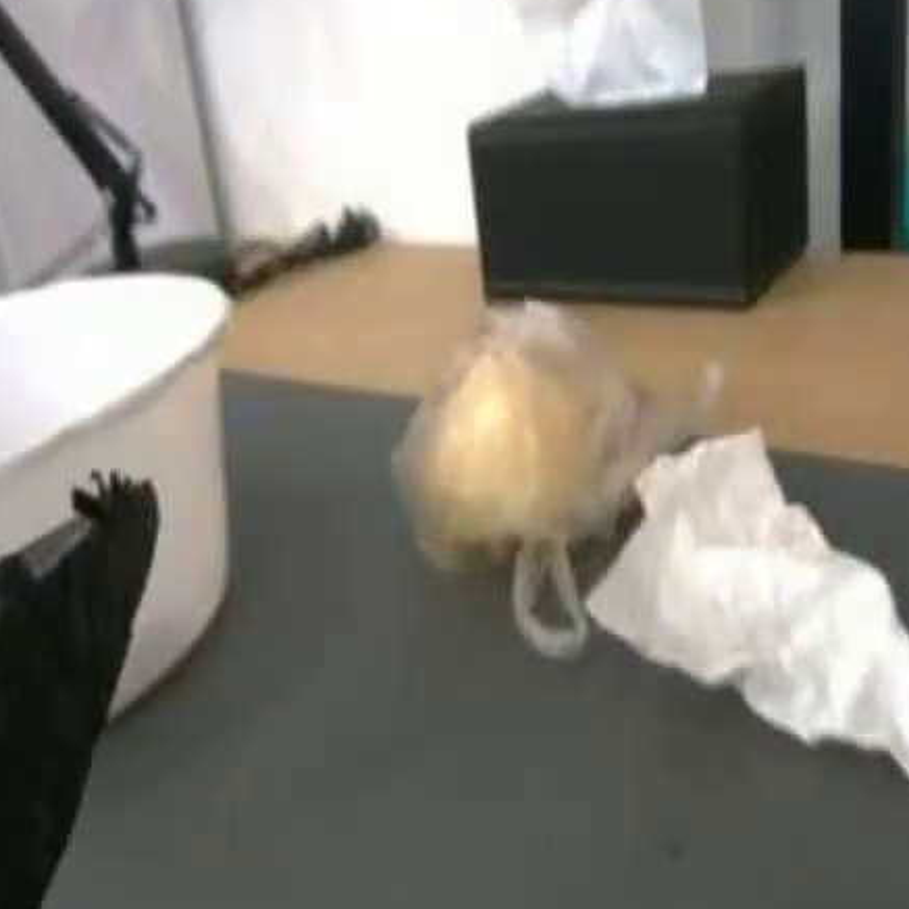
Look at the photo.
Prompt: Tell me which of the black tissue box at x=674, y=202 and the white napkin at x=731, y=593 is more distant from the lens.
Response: the black tissue box

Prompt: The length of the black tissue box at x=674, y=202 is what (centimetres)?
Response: about 22.6 cm

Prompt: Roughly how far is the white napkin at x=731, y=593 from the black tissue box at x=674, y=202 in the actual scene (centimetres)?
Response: about 34.9 cm

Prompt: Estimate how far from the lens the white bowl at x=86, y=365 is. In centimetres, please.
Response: about 49.0 cm

